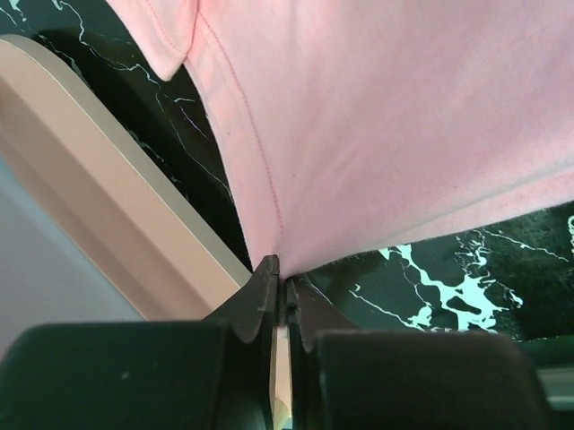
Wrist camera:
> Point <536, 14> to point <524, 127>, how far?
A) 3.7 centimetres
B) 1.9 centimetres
A)
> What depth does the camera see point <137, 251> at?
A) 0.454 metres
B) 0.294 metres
B)
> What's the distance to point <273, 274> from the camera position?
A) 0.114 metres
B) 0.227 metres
A)
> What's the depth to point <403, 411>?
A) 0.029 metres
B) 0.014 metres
A)
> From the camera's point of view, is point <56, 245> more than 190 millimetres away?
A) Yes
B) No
A)
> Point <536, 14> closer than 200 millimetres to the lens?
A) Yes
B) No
A)
